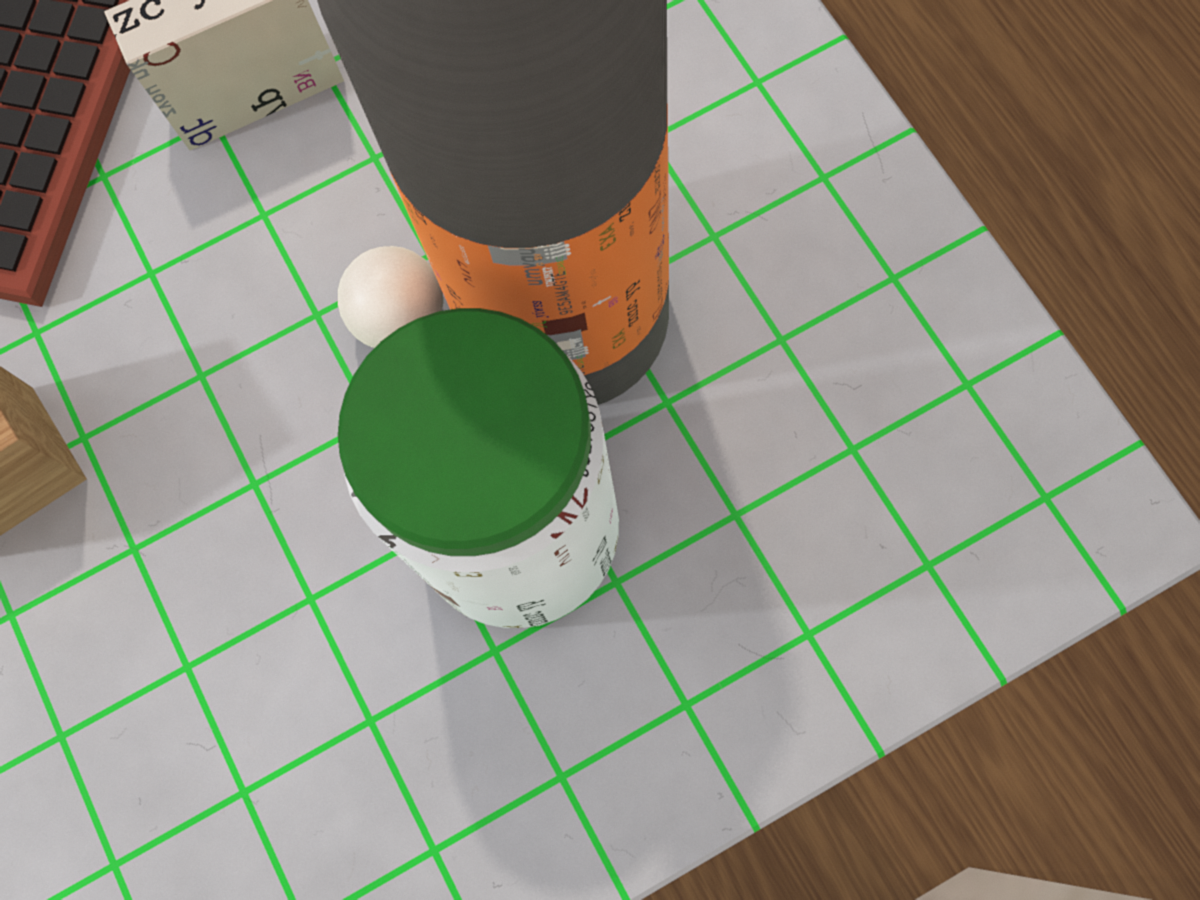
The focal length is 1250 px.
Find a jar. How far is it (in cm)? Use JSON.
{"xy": [482, 465], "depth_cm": 36.2}
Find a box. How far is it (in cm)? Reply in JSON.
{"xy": [223, 59], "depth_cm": 51.8}
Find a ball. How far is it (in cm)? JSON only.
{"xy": [386, 292], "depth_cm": 49.0}
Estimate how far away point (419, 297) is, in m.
0.496
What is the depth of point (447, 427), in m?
0.366
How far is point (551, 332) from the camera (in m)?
0.432
